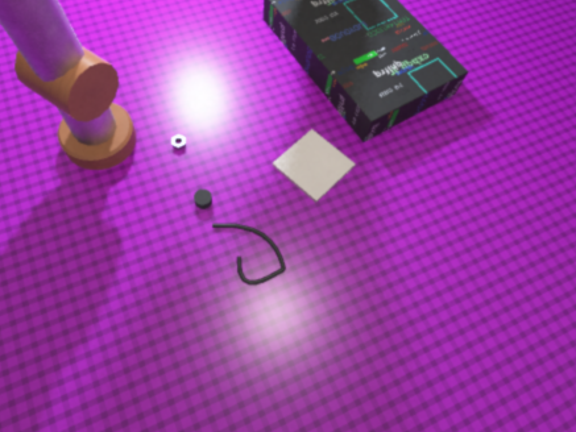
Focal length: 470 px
please estimate depth for the tile @ (314, 165)
=> around 69.9 cm
please estimate depth for the box @ (361, 48)
=> around 73.8 cm
please estimate depth for the spot at (162, 187)
=> around 67.3 cm
